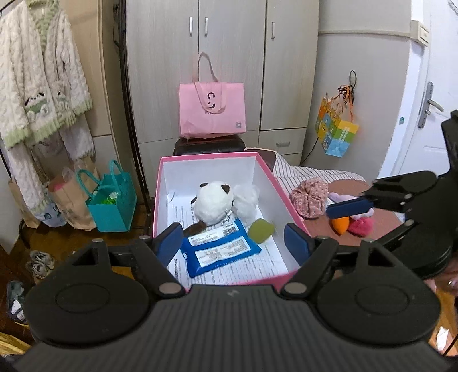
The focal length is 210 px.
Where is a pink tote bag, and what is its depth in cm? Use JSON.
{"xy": [212, 109], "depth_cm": 96.9}
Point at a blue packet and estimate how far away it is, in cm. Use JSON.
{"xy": [207, 251], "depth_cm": 33.8}
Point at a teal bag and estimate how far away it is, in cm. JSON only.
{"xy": [115, 217], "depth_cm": 89.9}
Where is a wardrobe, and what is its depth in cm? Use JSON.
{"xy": [261, 44], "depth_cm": 95.3}
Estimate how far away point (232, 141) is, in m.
1.05
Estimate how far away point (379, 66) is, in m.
0.66
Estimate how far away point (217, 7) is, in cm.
78.8
